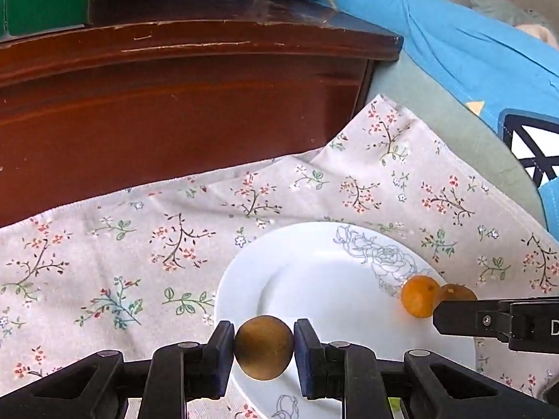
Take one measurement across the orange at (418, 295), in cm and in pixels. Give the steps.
True size ≈ 3.3 cm
Endpoints: (412, 316), (425, 275)
Size in pixels = √((425 − 412)² + (316 − 275)²) = 43 px
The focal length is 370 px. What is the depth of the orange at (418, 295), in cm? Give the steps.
Distance from the camera = focal length × true size / size in pixels = 370 × 3.3 / 43 = 28.4 cm
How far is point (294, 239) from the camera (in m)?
0.309
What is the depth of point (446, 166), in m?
0.317
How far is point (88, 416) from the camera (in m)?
0.062
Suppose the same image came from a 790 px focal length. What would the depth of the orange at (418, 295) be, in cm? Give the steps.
Distance from the camera = focal length × true size / size in pixels = 790 × 3.3 / 43 = 60.6 cm
